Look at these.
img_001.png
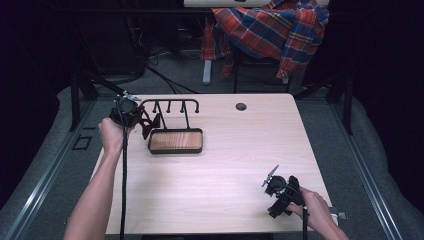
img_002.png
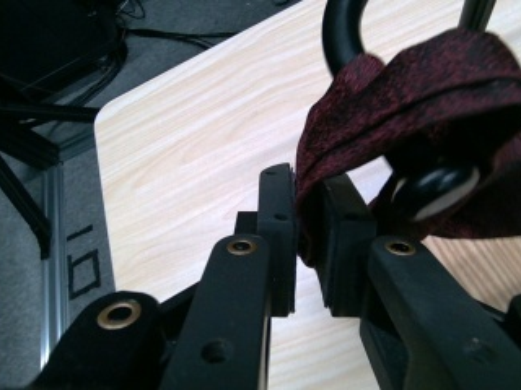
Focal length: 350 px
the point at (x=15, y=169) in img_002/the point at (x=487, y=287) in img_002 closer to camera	The point at (x=487, y=287) in img_002
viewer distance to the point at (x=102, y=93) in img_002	132.6 cm
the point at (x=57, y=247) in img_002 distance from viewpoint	111.1 cm
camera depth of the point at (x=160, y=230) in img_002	29.1 cm
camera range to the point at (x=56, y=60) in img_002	124.5 cm
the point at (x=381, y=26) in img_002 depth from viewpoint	29.8 cm
